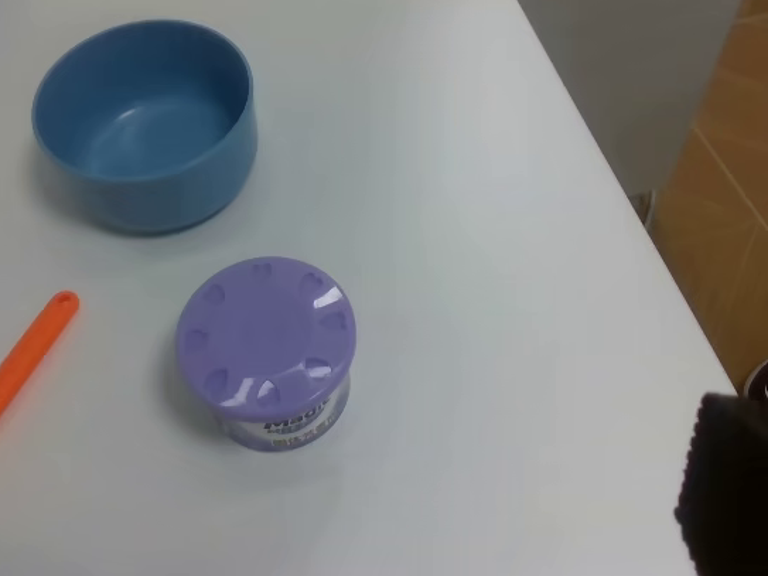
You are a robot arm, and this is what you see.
does the gripper need to shift left to line up with the purple-lidded tin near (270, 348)
A) Yes B) No

A

Which way to the blue bowl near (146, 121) from the tool tip, left or right?
A) left B) right

A

find the forward offset of the blue bowl from the fingertips along the tool axis
A) 17.8 centimetres B) 3.7 centimetres C) 39.0 centimetres D) 8.1 centimetres

C

